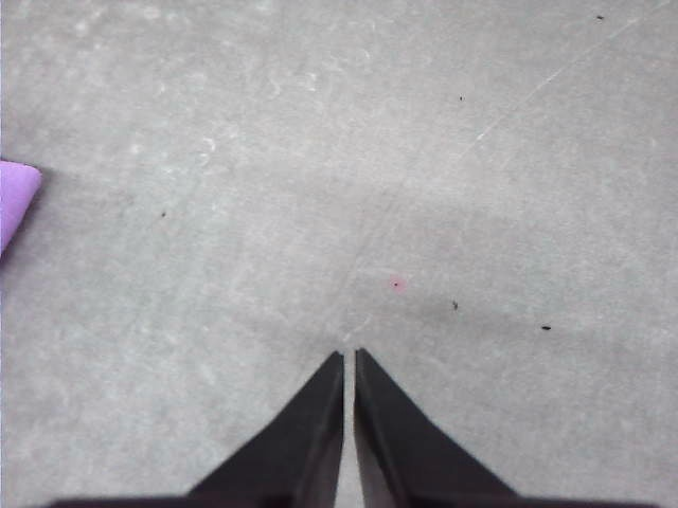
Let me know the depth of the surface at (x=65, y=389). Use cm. 27.6
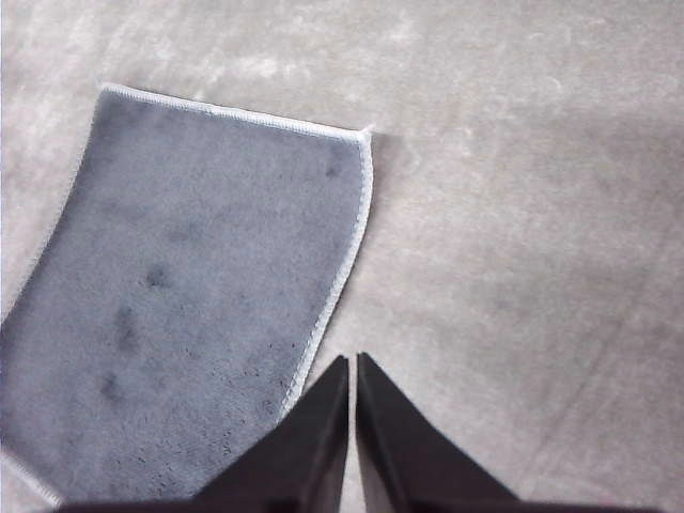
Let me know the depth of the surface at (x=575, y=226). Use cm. 20.1
